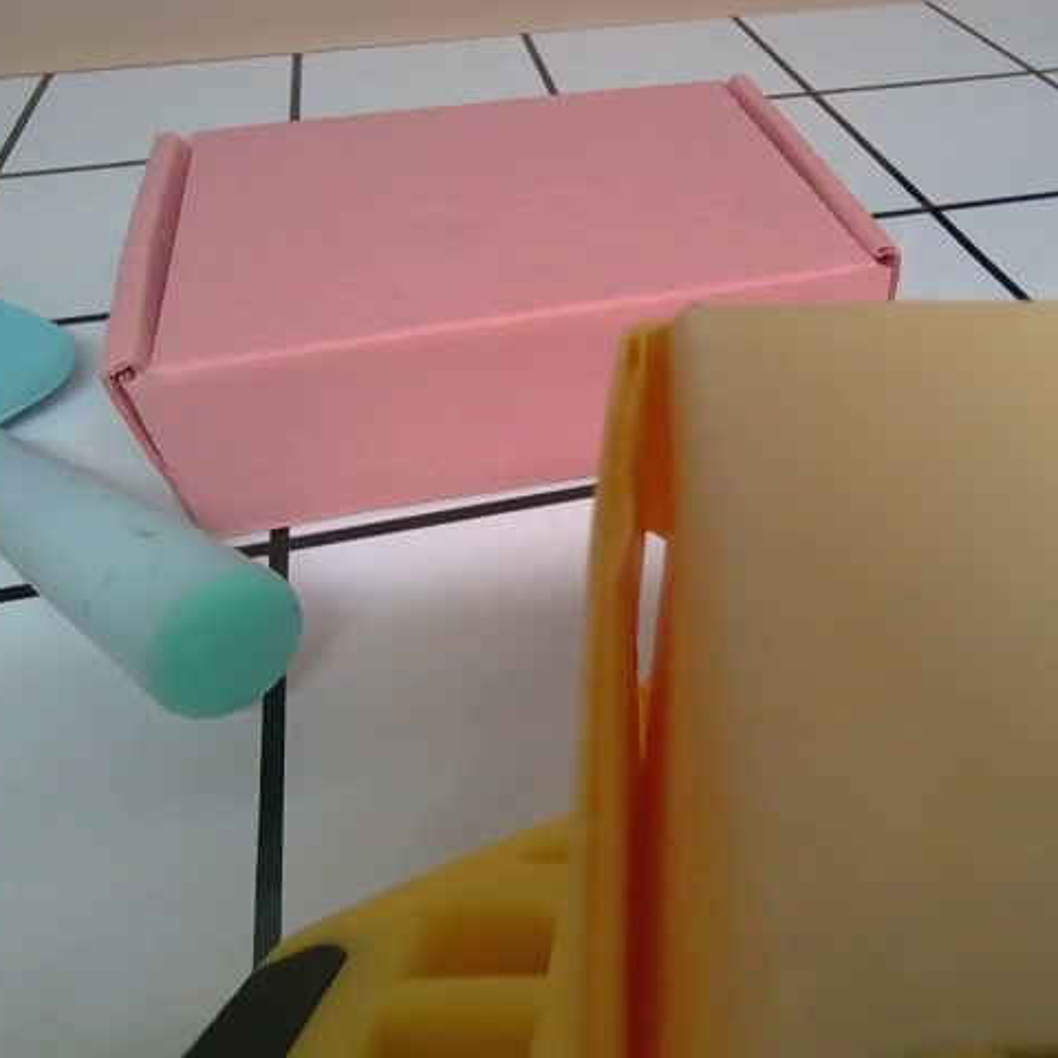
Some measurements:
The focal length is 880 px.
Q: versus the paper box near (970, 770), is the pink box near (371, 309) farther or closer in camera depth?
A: farther
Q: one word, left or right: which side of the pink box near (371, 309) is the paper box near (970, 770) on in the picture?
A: right
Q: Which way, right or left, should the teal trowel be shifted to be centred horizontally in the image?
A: right
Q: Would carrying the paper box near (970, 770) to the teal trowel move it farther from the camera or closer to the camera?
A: farther
